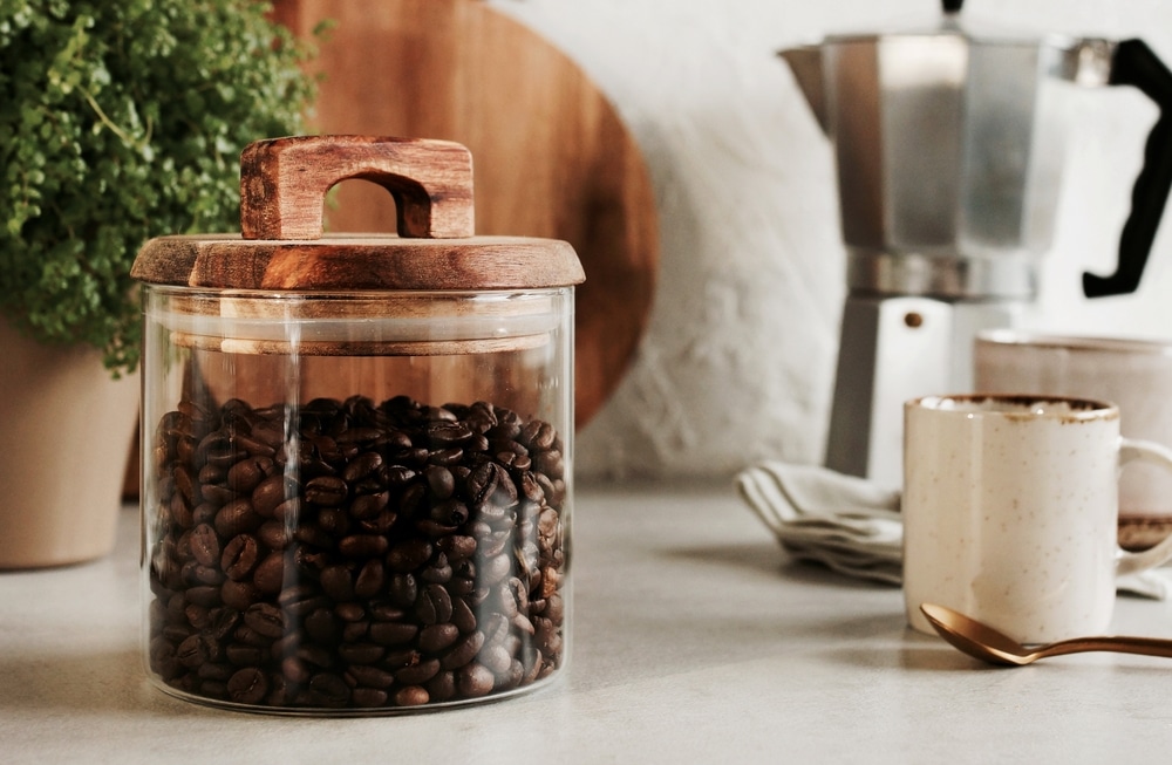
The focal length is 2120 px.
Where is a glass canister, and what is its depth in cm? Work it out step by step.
Location: (354, 445)
Edges: (349, 712), (363, 141)
Size in pixels = sqrt((363 - 349)^2 + (712 - 141)^2) = 571 px
True size: about 14.3 cm
Distance from the camera = focal length * true size / size in pixels = 2120 * 14.3 / 571 = 53.1 cm
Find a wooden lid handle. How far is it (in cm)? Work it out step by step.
Location: (339, 159)
Edges: (240, 183), (470, 183)
Size in pixels = 470 - 240 = 230 px
True size: about 5.8 cm
Distance from the camera = focal length * true size / size in pixels = 2120 * 5.8 / 230 = 53.5 cm
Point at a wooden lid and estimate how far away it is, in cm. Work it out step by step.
Location: (359, 259)
Edges: (148, 241), (577, 255)
Size in pixels = sqrt((577 - 148)^2 + (255 - 241)^2) = 429 px
True size: about 10.7 cm
Distance from the camera = focal length * true size / size in pixels = 2120 * 10.7 / 429 = 52.9 cm
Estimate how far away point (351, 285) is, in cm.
50.2
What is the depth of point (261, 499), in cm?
52.1
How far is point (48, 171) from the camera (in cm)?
62.2
